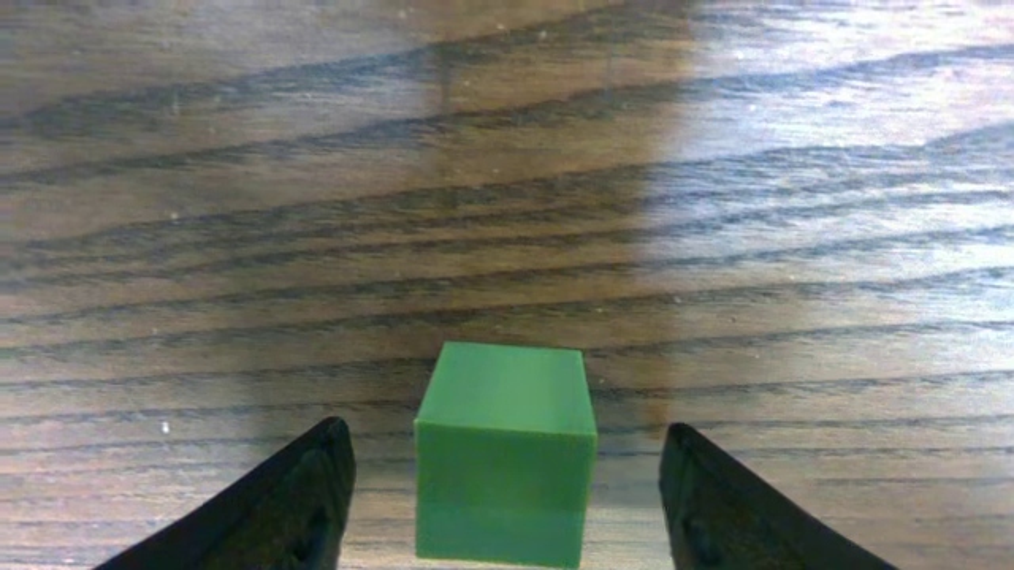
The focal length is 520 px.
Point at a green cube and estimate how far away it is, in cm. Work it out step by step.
Pixel: (504, 421)
Opposite edges: (417, 448), (592, 460)
Apparent size = √((592 - 417)² + (460 - 448)²) = 175 px
True size ≈ 2.5 cm
Distance = focal length · true size / apparent size = 520 · 2.5 / 175 = 7.4 cm
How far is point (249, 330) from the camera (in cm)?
9.8
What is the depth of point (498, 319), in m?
0.10
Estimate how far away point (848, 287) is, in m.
0.09
